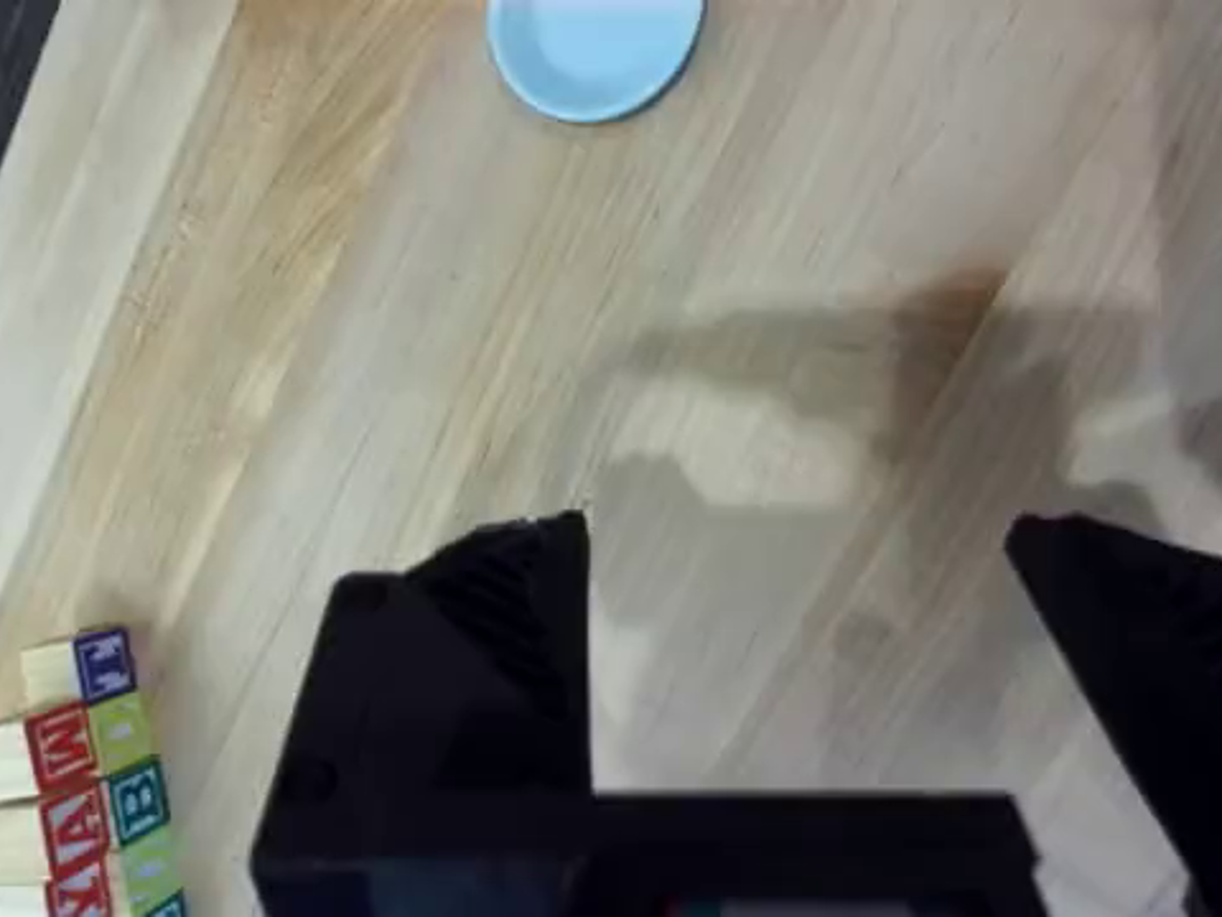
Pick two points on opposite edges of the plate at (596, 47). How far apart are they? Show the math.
Actual span: about 7.1 cm
Edges: (495, 62), (686, 62)
Apparent span = 686 - 495 = 191 px
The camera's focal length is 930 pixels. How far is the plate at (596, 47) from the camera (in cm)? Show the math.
Depth = focal length * actual span / apparent span = 930 * 7.1 / 191 = 34.6 cm
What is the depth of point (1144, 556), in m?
0.174
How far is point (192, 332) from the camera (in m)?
0.400
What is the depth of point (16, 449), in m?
0.432
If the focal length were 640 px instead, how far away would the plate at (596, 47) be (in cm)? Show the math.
Depth = focal length * actual span / apparent span = 640 * 7.1 / 191 = 23.8 cm
